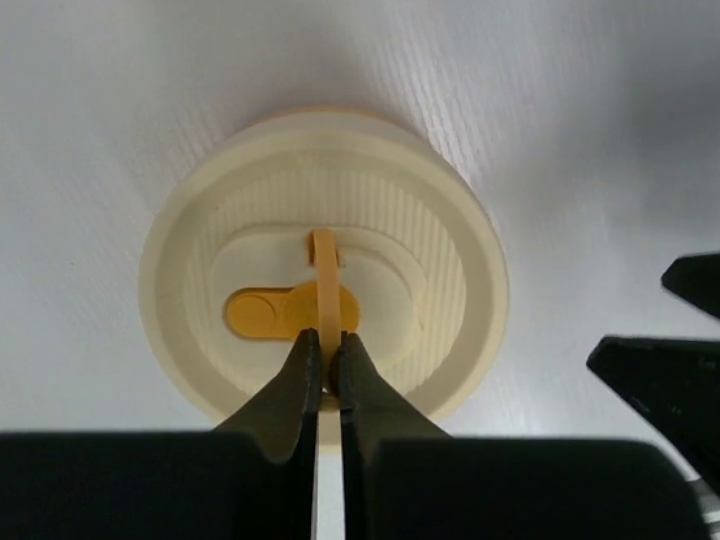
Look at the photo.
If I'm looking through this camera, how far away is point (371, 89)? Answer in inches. Approx. 7.6 inches
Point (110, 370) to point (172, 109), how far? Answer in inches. Approx. 5.1 inches
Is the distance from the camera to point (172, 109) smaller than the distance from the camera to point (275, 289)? No
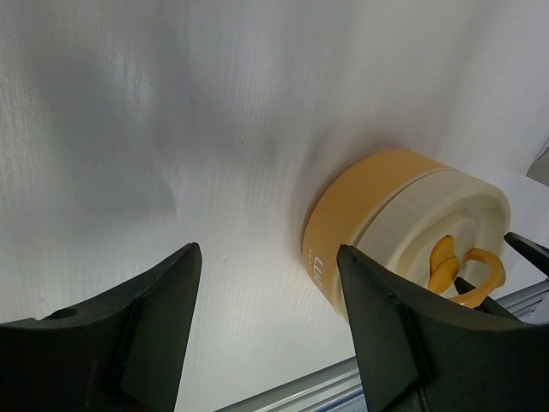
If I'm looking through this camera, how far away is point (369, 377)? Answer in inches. Approx. 4.1 inches
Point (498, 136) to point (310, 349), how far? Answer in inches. Approx. 9.7 inches
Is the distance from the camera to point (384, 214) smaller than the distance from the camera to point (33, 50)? No
